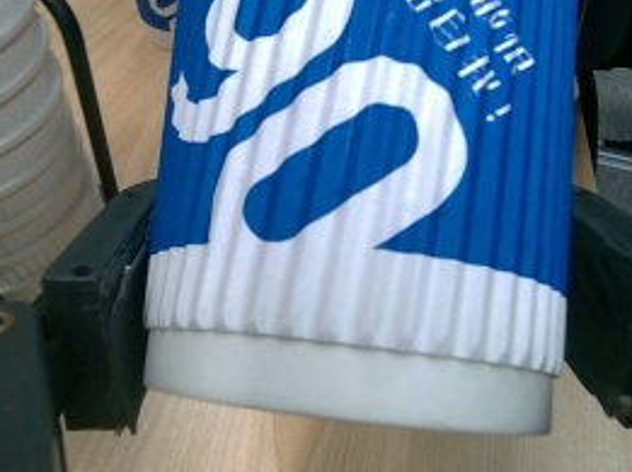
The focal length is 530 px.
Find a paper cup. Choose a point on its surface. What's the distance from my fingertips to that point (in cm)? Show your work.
Where the fingertips would meet: pixel (340, 216), depth ≈ 11.4 cm
Paper cup: pixel (357, 296), depth ≈ 5.9 cm
Forward = object depth - fingertip depth = 5.9 - 11.4 = -5.5 cm
Right of the fingertips ≈ -0.3 cm
Down from the fingertips ≈ 0.5 cm
Straight-line distance = sqrt(forward^2 + right^2 + down^2) = sqrt((-5.5)^2 + (-0.3)^2 + 0.5^2) = 5.5 cm
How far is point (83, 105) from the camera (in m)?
0.19
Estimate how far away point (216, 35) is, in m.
0.07
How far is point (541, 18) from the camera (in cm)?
6.7
